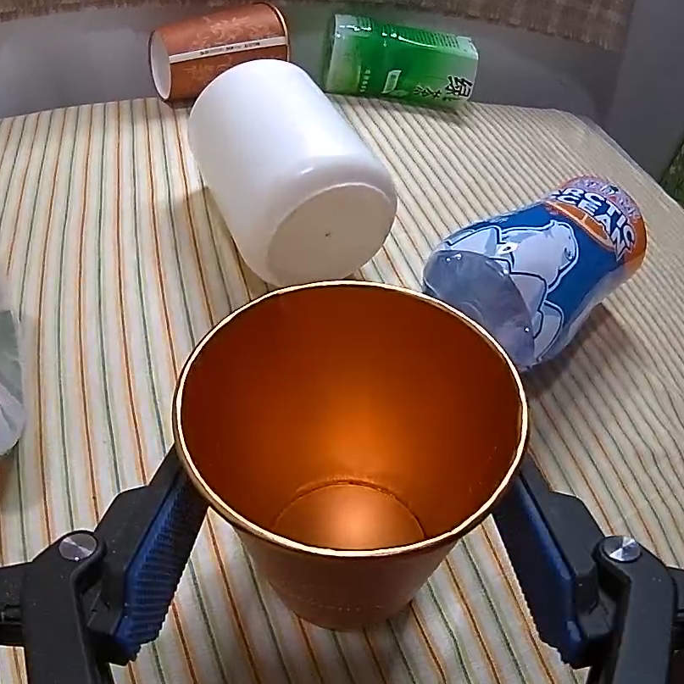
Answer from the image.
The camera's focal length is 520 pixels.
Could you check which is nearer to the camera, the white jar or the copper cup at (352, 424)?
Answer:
The copper cup
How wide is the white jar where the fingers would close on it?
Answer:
6.5cm
